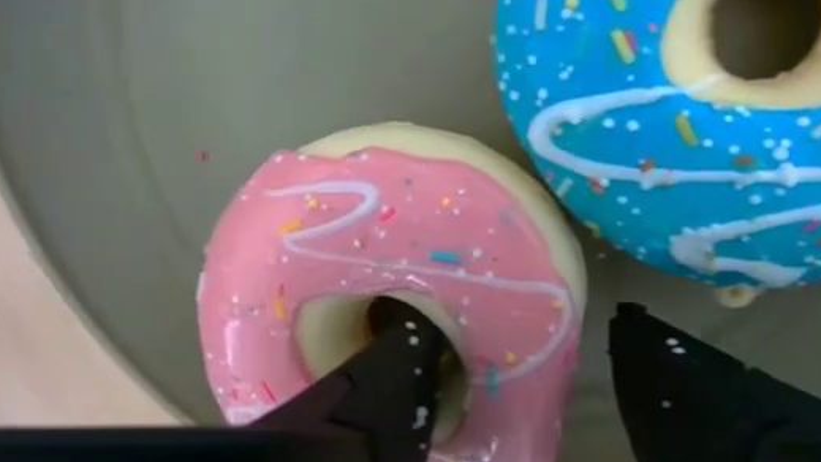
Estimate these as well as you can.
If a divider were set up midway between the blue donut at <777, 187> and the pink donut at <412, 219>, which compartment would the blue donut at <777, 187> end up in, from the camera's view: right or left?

Right

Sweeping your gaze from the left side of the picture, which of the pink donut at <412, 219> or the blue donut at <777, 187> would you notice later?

The blue donut

